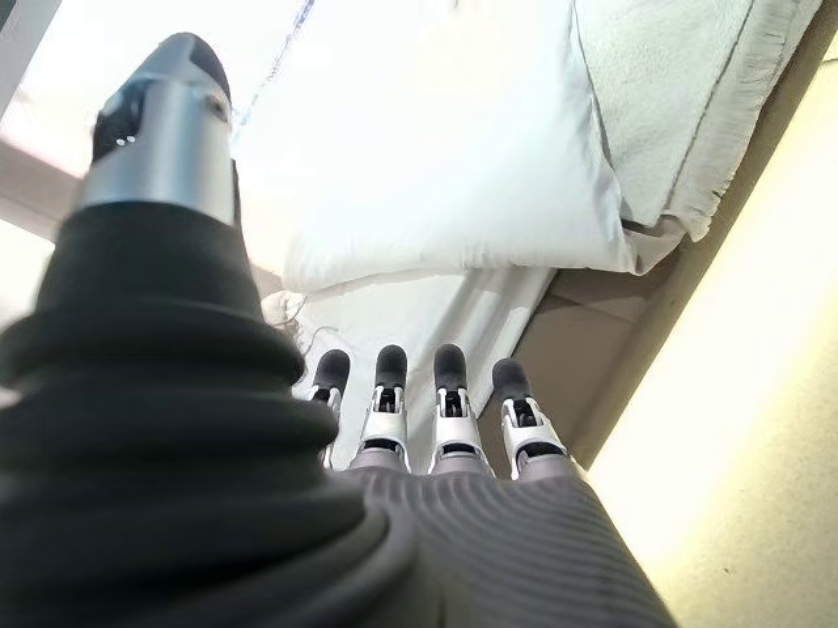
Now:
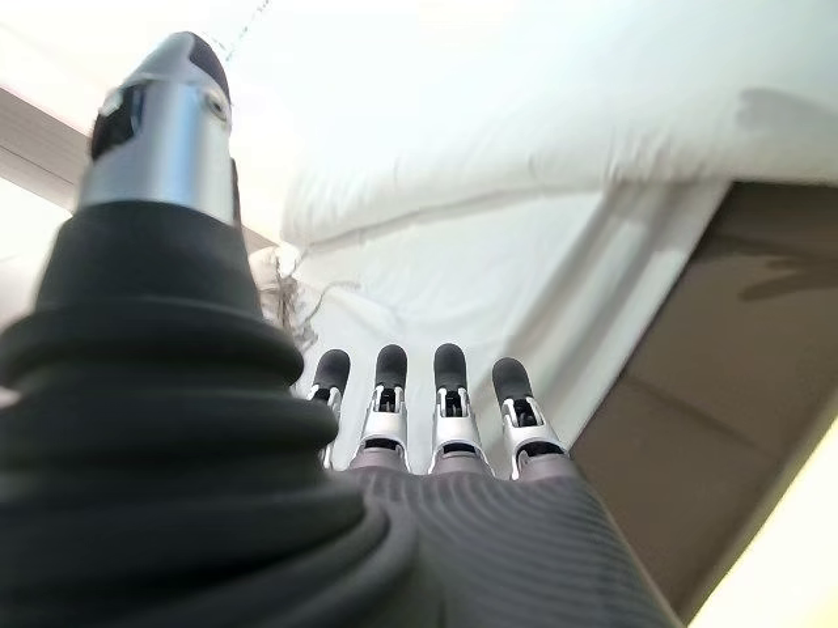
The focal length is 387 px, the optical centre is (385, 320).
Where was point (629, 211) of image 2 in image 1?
[485, 285]
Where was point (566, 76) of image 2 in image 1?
[442, 198]
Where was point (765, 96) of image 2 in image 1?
[534, 223]
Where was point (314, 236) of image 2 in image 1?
[308, 288]
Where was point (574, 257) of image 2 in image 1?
[452, 316]
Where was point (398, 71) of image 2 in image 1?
[360, 166]
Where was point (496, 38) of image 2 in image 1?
[412, 159]
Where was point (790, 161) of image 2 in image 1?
[554, 260]
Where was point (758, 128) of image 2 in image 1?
[532, 243]
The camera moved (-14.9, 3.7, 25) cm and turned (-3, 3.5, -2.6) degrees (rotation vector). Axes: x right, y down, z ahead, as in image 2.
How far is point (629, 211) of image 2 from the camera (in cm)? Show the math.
In image 1: (485, 285)
Lens distortion: small
Without the rotation = (485, 285) rotated by (3, -3.5, 2.6) degrees = (463, 269)
Parallax in x = 463 - 629 = -166 px
Pixels from centre = 463 - 385 = 78 px
Depth = (focal length * move right - pixels from centre * move ahead) / parallax = (387 * (-14.9) - 78 * 25) / (-166) = (-5766.3 - 1950) / (-166) = -7716.3 / (-166) = 46.5 cm
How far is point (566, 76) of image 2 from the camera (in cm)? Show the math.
In image 1: (442, 198)
Lens distortion: small
Without the rotation = (442, 198) rotated by (3, -3.5, 2.6) degrees = (425, 179)
Parallax in x = 425 - 566 = -141 px
Pixels from centre = 425 - 385 = 40 px
Depth = (focal length * move right - pixels from centre * move ahead) / parallax = (387 * (-14.9) - 40 * 25) / (-141) = (-5766.3 - 1000) / (-141) = -6766.3 / (-141) = 48.0 cm
